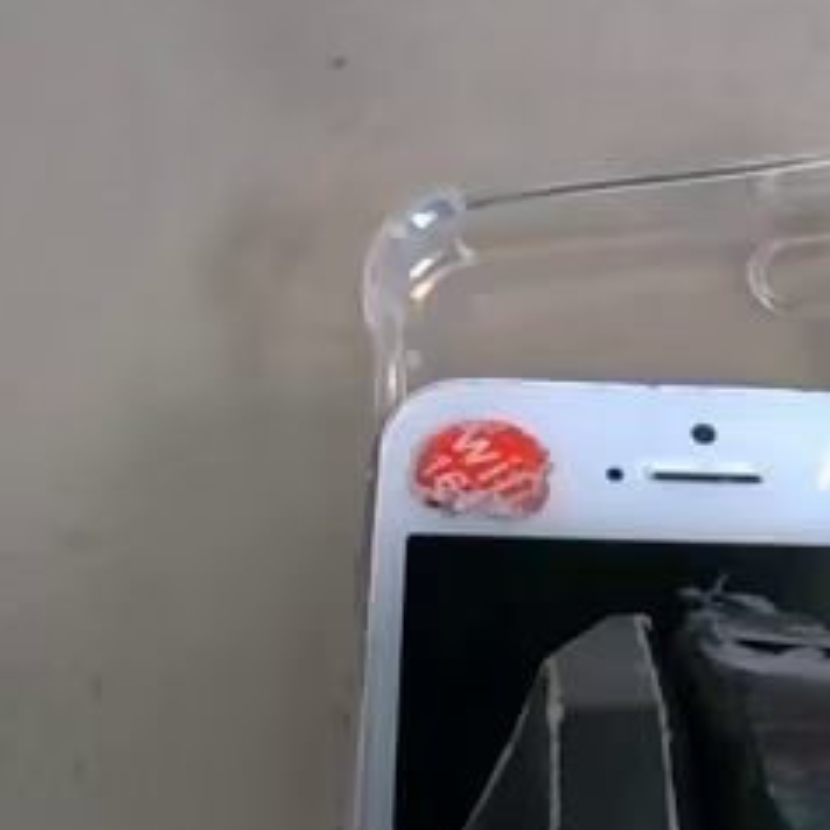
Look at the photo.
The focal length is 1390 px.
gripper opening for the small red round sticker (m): 0.01
